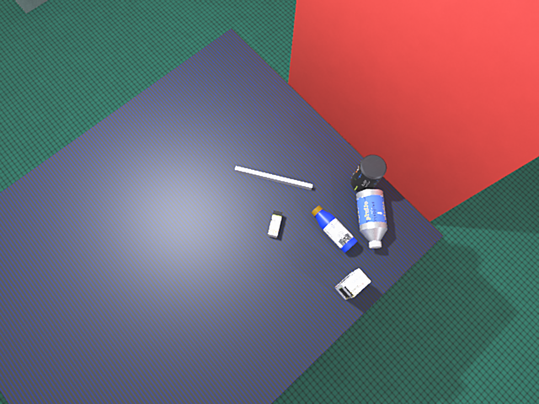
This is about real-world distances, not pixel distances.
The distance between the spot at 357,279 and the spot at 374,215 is 17 centimetres.
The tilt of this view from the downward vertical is 17°.
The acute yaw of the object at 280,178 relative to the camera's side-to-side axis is 14°.
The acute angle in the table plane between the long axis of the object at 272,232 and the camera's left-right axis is 77°.
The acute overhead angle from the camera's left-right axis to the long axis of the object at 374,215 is 88°.
